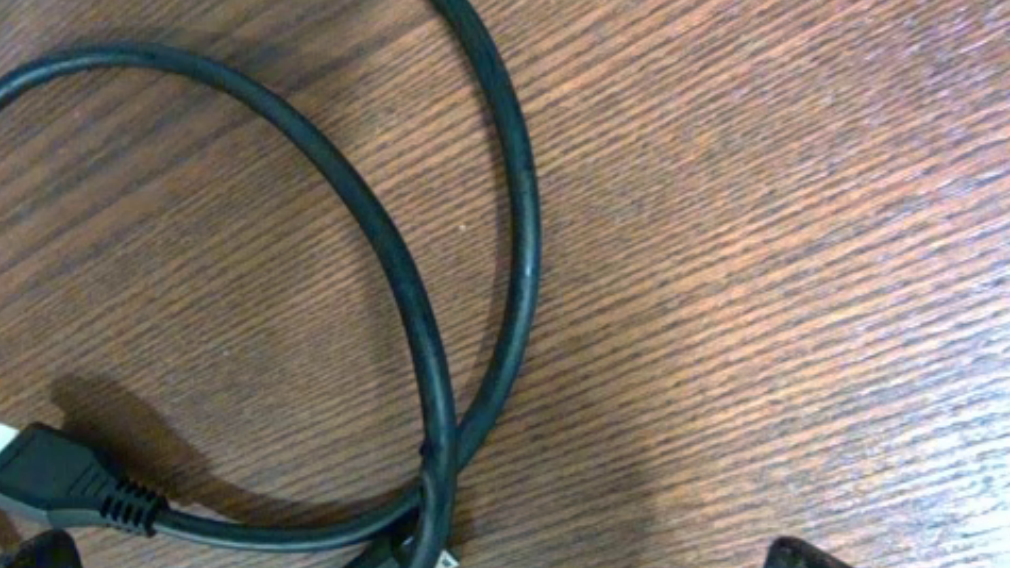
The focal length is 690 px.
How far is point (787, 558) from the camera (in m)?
0.089
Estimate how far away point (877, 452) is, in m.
0.113
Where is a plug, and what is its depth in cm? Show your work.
Pixel: (47, 481)
Opposite edges: (43, 521), (82, 445)
Span in the image = √((82 − 43)² + (521 − 445)²) = 85 px
True span ≈ 1.9 cm
Distance = focal length × true span / span in the image = 690 × 1.9 / 85 = 15.4 cm
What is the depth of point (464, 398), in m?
0.140
